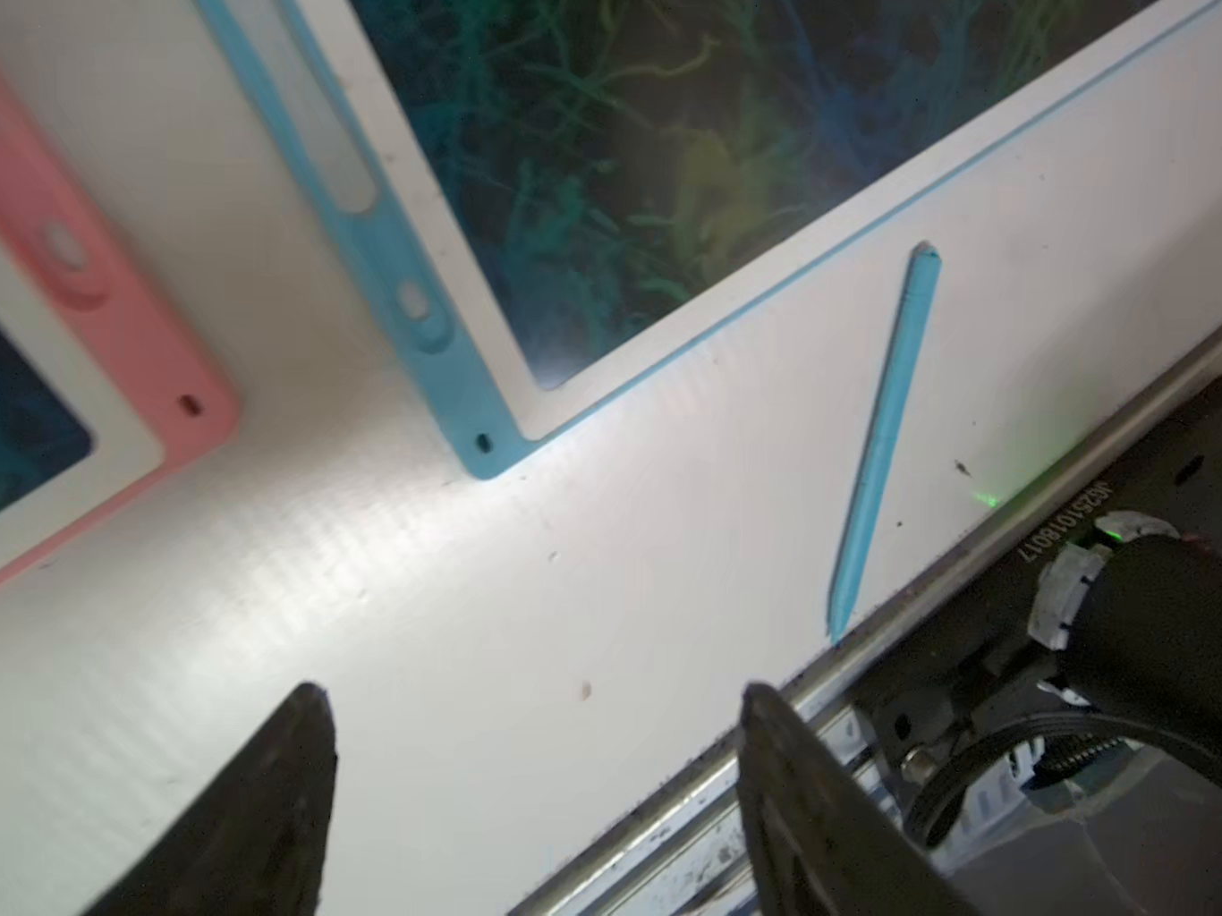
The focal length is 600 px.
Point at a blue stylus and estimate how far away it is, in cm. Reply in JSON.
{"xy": [924, 261], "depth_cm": 17.1}
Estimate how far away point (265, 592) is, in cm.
13.7
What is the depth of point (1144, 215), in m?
0.198
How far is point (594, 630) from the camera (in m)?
0.169
